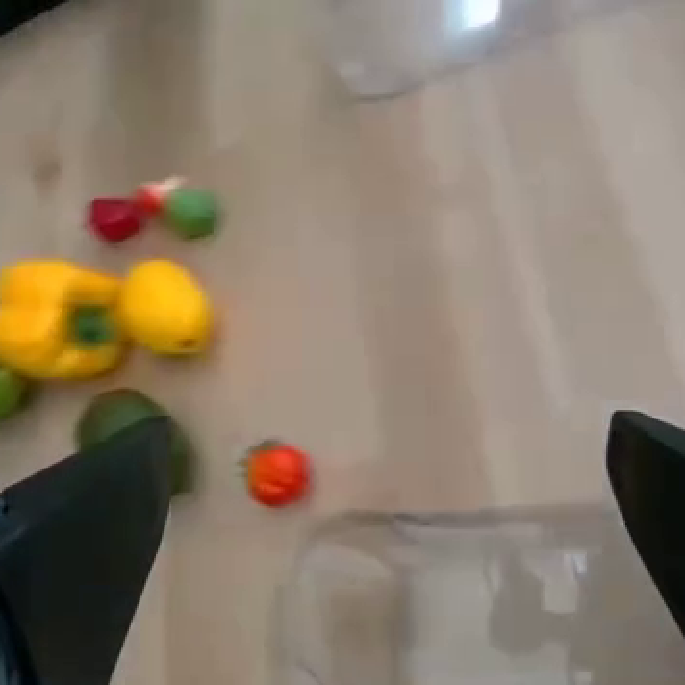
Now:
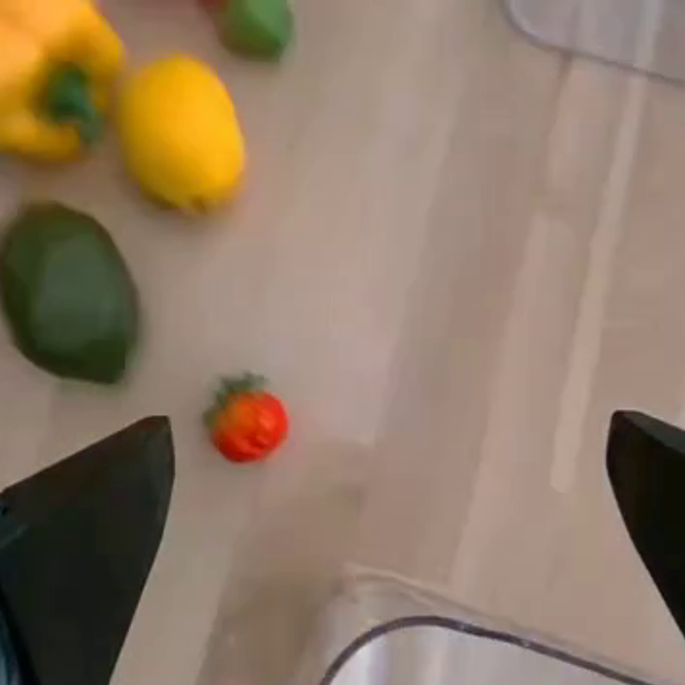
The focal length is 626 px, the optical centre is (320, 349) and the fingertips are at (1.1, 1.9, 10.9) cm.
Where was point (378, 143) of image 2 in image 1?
[301, 236]
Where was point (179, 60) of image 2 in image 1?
[140, 265]
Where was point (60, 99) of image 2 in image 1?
[85, 329]
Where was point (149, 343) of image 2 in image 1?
[202, 454]
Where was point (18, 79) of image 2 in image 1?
[53, 331]
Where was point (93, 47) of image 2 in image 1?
[90, 289]
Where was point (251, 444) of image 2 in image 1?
[280, 488]
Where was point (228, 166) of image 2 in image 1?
[194, 311]
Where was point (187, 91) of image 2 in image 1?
[148, 280]
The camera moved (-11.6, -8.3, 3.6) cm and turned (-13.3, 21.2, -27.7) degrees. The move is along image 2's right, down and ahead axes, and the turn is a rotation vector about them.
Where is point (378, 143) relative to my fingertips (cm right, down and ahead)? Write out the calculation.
Same point in image 1: (301, 236)
Lens distortion: small
Without the rotation = (301, 236) rotated by (13.3, -21.2, 27.7) degrees = (158, 12)
Parallax in x = 158 - 378 = -220 px
Pixels from centre = 158 - 320 = -162 px
Depth = (focal length * move right - pixels from centre * move ahead) / parallax = (626 * (-11.6) - (-162) * 3.6) / (-220) = (-7261.6 - (-583.2)) / (-220) = -6678.4 / (-220) = 30.4 cm
Right of the camera = (x - centre x) * depth / focal length = (378 - 320) * 30.4 / 626 = 2.8 cm
Down from the camera = (y - centre y) * depth / focal length = (143 - 349) * 30.4 / 626 = -10.0 cm
From the fingertips = (right, down, depth) - fingertips = (2.8, -10.0, 30.4) - (1.1, 1.9, 10.9) = (1.7, -11.9, 19.5) cm
Between the fingers? no
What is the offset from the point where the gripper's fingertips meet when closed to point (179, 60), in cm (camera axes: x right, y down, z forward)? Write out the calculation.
Same point in image 1: (140, 265)
Lens distortion: small
Without the rotation = (140, 265) rotated by (13.3, -21.2, 27.7) degrees = (-51, -83)
Parallax in x = -51 - 179 = -230 px
Pixels from centre = -51 - 320 = -371 px
Depth = (focal length * move right - pixels from centre * move ahead) / parallax = (626 * (-11.6) - (-371) * 3.6) / (-230) = (-7261.6 - (-1335.6)) / (-230) = -5926 / (-230) = 25.8 cm
Right of the camera = (x - centre x) * depth / focal length = (179 - 320) * 25.8 / 626 = -5.8 cm
Down from the camera = (y - centre y) * depth / focal length = (60 - 349) * 25.8 / 626 = -11.9 cm
From the fingertips = (right, down, depth) - fingertips = (-5.8, -11.9, 25.8) - (1.1, 1.9, 10.9) = (-6.9, -13.8, 14.9) cm
Between the fingers? no
